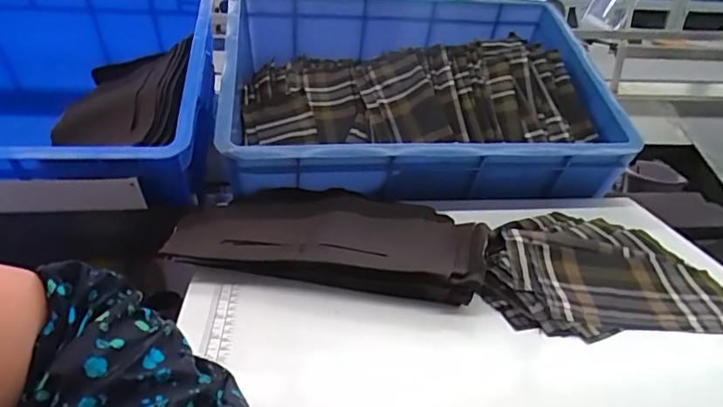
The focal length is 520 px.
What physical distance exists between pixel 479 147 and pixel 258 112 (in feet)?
0.947

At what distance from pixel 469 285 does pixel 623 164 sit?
0.348 metres

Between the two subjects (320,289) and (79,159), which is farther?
(79,159)

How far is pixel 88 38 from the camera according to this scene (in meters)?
0.765

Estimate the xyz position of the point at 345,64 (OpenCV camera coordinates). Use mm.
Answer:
(-23, -200, 744)

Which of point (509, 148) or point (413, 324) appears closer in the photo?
point (413, 324)

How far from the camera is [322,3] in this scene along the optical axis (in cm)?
77.8

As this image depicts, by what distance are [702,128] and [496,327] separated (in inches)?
32.26

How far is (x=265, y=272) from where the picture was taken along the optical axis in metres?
0.475

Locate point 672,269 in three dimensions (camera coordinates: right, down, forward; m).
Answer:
(0.304, 0.064, 0.505)

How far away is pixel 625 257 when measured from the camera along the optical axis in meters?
0.512

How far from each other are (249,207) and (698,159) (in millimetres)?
890

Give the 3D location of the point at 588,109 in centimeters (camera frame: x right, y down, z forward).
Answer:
(31.2, -12.9, 71.3)

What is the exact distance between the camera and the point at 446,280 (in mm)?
445

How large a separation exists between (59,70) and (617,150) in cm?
80.9

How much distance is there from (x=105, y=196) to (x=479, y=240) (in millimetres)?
411

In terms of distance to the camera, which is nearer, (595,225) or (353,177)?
(595,225)

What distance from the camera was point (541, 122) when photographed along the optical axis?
685mm

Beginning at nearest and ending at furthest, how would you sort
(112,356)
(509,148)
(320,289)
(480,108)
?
1. (112,356)
2. (320,289)
3. (509,148)
4. (480,108)

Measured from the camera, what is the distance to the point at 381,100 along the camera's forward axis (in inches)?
27.37

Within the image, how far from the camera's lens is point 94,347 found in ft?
0.917

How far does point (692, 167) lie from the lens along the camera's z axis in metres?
1.013

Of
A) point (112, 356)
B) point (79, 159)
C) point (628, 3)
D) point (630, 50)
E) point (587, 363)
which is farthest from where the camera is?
point (628, 3)
